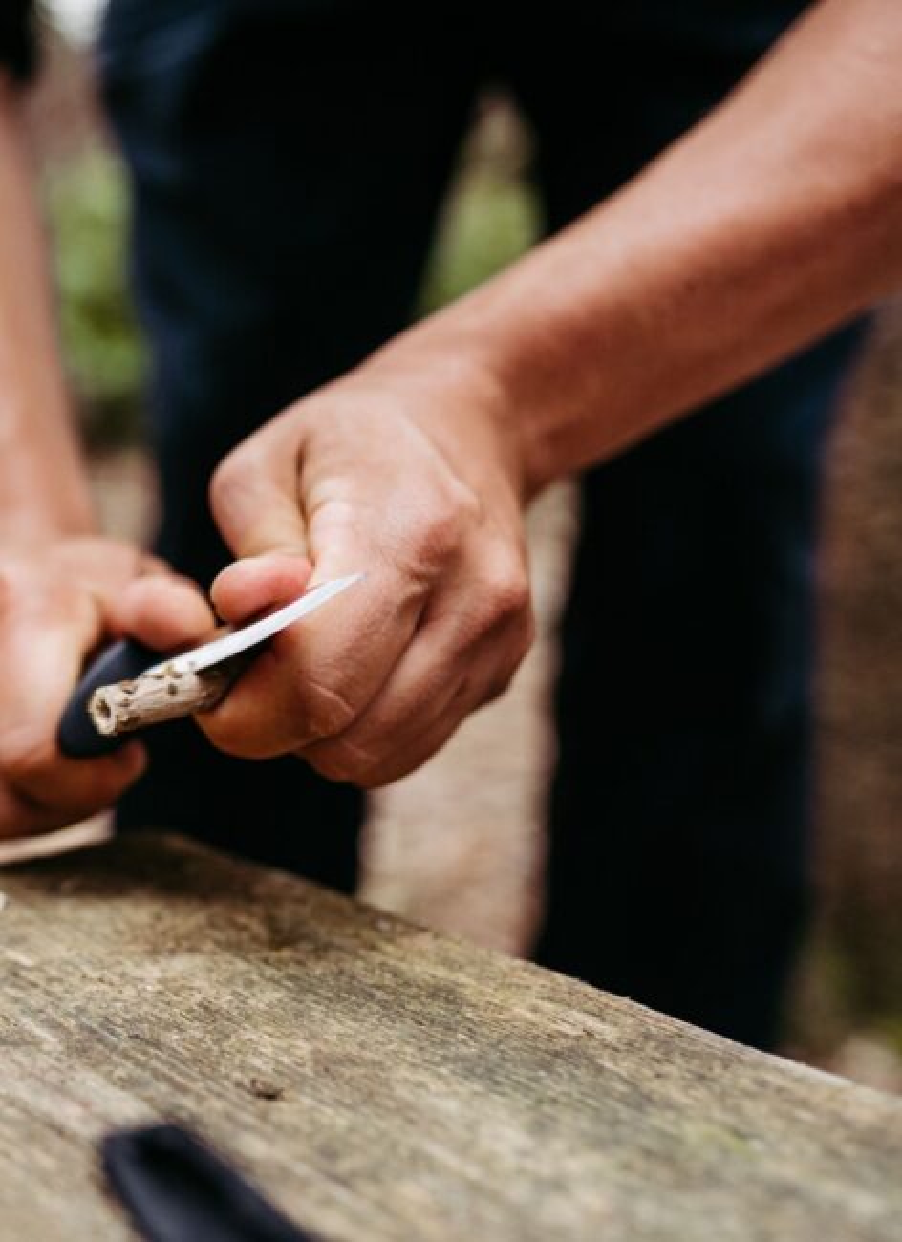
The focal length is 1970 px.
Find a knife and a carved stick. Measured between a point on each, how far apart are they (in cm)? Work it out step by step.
Knife: at (169, 677), depth: about 53.9 cm
Carved stick: at (161, 696), depth: about 54.0 cm
Gap in the image plane: about 0.6 cm
Depth gap = 54.0 - 53.9 = 0.1 cm
Total distance = sqrt(gap in the image plane^2 + depth gap^2) = sqrt(0.6^2 + 0.1^2) = 0.6 cm
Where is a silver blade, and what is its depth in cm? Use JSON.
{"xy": [255, 629], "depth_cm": 52.8}
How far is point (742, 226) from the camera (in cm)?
59.7
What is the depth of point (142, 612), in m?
0.570
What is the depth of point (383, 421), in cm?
57.7
